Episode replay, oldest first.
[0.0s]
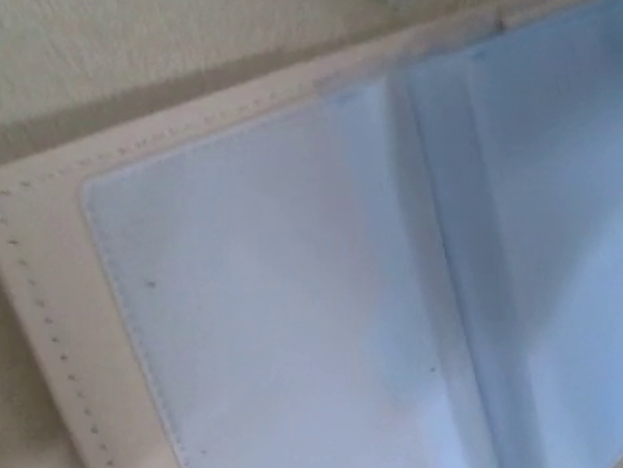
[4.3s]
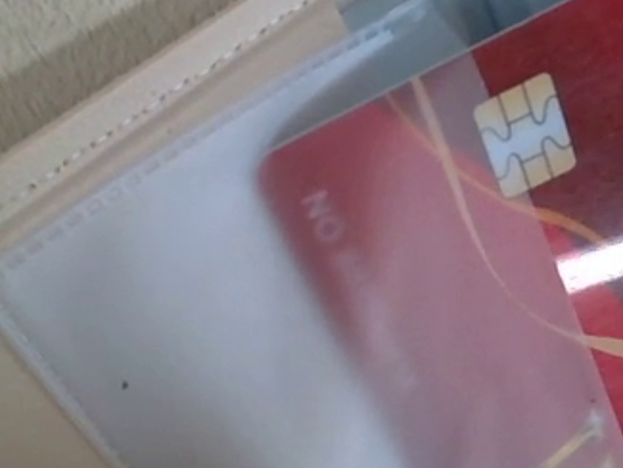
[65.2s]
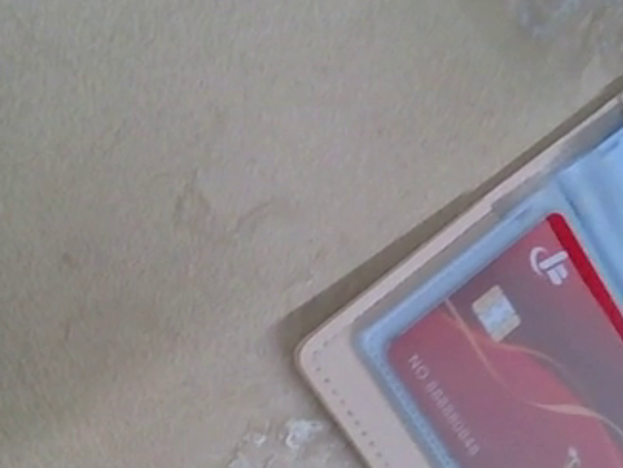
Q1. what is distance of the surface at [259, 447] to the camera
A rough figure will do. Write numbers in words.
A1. sixteen centimetres

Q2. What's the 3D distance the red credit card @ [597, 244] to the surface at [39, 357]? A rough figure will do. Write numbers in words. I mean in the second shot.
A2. six centimetres

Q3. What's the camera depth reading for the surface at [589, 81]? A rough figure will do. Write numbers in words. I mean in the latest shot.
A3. nineteen centimetres

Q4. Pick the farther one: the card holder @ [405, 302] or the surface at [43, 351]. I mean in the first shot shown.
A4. the card holder @ [405, 302]

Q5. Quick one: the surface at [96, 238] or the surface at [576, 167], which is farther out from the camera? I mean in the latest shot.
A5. the surface at [576, 167]

